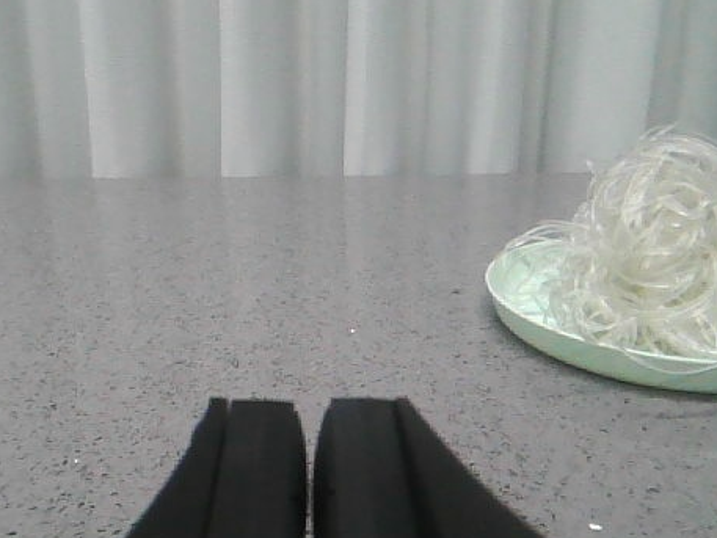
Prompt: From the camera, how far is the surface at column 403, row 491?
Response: 9.4 cm.

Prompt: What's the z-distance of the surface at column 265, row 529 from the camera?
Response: 8.4 cm.

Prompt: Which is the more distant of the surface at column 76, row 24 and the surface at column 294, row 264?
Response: The surface at column 76, row 24.

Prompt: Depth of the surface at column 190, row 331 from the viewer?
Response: 41.5 cm.

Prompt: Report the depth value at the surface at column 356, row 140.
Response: 78.2 cm.

